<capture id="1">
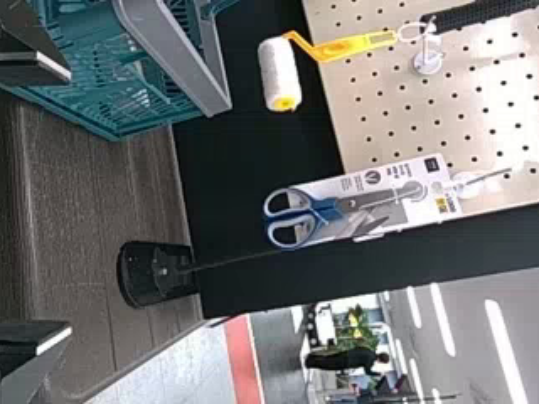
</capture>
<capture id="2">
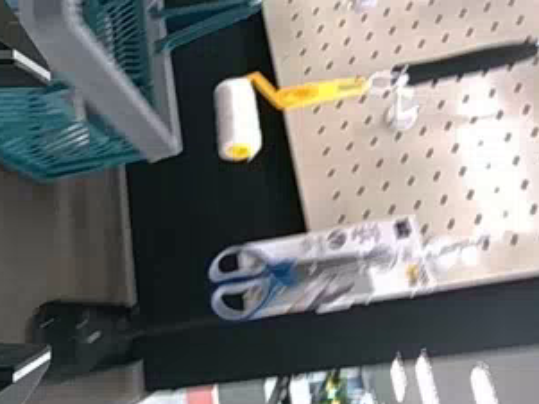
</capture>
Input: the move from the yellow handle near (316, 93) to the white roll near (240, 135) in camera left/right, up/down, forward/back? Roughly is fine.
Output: left: 3 inches; down: 2 inches; back: 0 inches
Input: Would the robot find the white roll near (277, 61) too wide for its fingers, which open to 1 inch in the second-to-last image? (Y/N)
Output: Y
